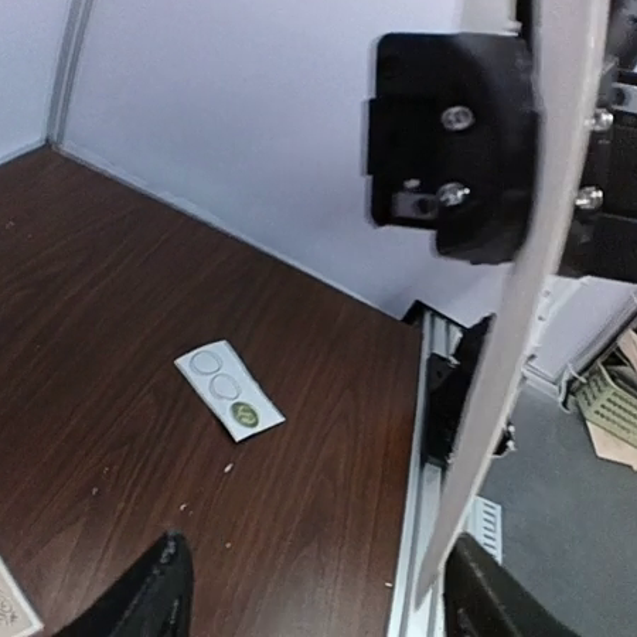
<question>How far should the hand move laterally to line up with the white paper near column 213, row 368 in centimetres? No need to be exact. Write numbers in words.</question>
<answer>Eleven centimetres left.</answer>
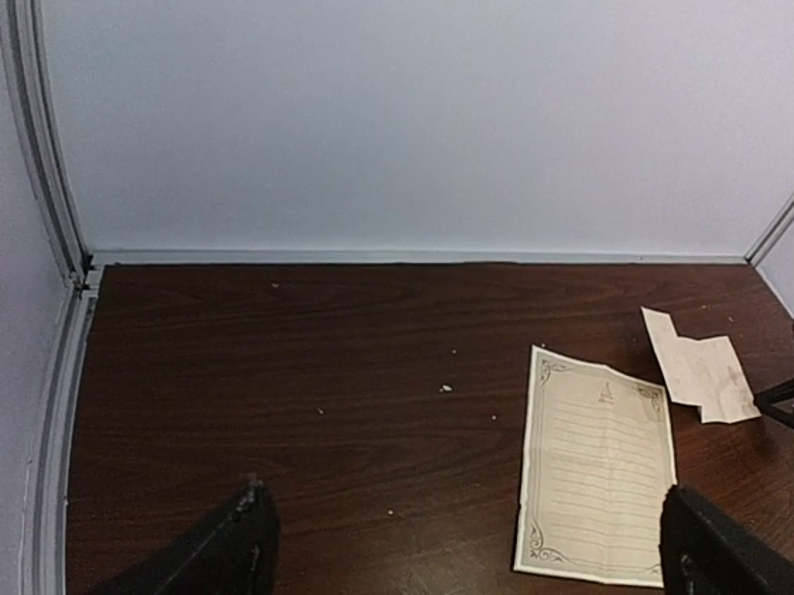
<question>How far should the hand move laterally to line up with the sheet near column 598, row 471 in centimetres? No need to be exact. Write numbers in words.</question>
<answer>Thirteen centimetres right.</answer>
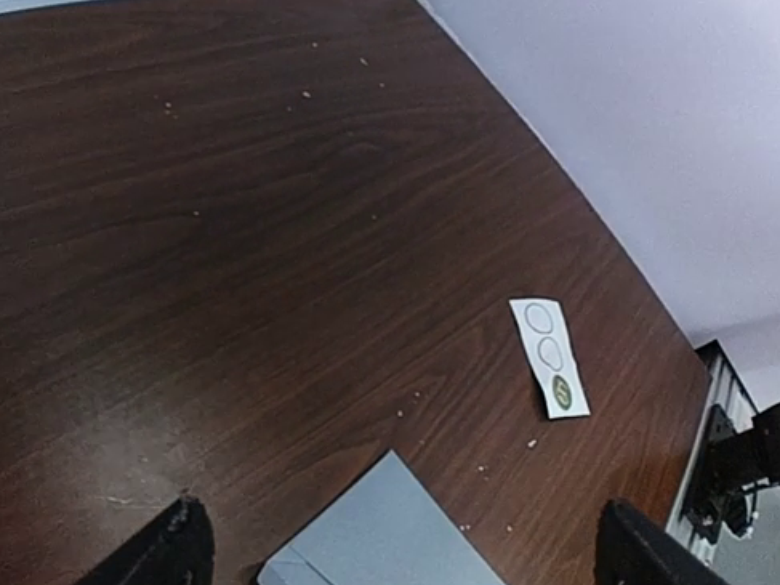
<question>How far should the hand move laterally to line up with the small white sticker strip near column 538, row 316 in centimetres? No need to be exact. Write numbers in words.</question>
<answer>Twelve centimetres right.</answer>
